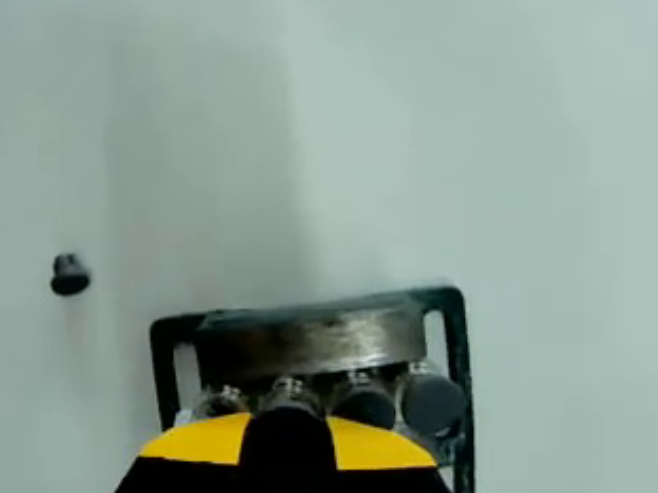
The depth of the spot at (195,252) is 0.190 m.
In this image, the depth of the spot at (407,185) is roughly 0.199 m.
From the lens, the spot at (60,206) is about 0.186 m away.
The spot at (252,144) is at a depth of 0.195 m.
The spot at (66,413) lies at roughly 0.178 m from the camera.
